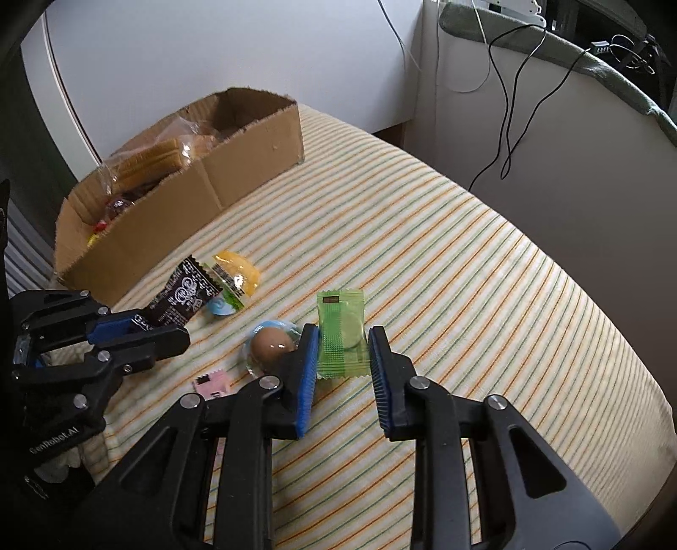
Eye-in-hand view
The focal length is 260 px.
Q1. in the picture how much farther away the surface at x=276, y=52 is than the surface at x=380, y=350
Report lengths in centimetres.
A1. The surface at x=276, y=52 is 18 centimeters farther back.

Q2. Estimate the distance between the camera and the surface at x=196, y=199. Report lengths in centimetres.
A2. About 18 centimeters.

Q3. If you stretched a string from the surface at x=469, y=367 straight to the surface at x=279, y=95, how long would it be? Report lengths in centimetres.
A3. Best guess: 28 centimeters.

